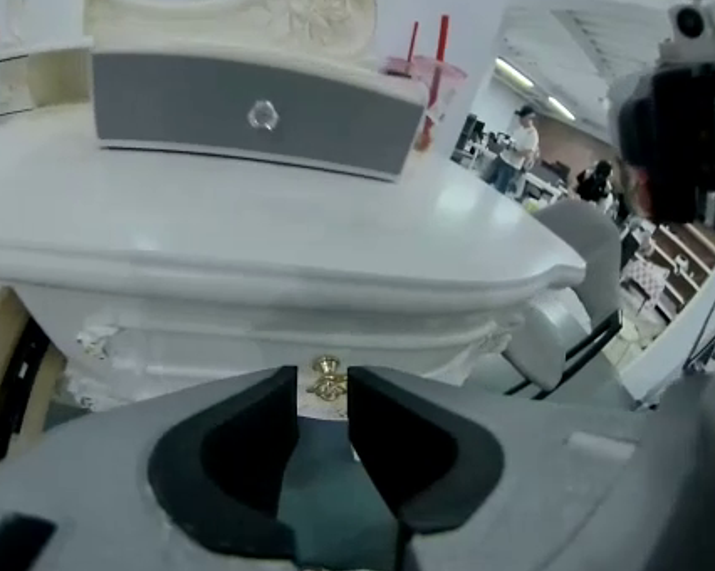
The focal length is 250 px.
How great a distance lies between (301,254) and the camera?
0.107m

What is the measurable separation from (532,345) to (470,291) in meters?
0.606

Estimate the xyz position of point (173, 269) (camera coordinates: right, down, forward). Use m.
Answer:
(-0.069, -0.004, 0.081)

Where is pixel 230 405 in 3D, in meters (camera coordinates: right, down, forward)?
(-0.040, 0.041, 0.074)

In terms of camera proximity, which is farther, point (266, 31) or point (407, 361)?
point (266, 31)

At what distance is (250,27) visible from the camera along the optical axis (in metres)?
0.245

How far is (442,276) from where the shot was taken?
0.425ft

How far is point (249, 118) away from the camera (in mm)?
132

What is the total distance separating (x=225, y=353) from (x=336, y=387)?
77mm

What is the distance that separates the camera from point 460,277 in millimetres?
134

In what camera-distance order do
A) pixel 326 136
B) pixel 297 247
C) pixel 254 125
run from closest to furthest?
pixel 297 247
pixel 254 125
pixel 326 136

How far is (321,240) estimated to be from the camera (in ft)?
0.387

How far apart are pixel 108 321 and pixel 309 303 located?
11.9 centimetres

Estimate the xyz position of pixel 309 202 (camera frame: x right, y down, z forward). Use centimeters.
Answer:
(-2.8, -4.9, 14.1)

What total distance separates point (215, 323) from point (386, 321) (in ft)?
0.306

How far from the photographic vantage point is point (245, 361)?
0.159 metres

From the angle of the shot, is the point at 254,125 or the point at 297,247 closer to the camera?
the point at 297,247

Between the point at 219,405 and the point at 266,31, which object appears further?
the point at 266,31

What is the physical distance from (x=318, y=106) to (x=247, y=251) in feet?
0.386

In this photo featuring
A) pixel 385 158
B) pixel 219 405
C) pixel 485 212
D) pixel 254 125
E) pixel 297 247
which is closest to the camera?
pixel 219 405

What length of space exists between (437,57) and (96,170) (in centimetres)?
45.6

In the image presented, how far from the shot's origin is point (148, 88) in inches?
3.77

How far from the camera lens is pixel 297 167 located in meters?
0.174
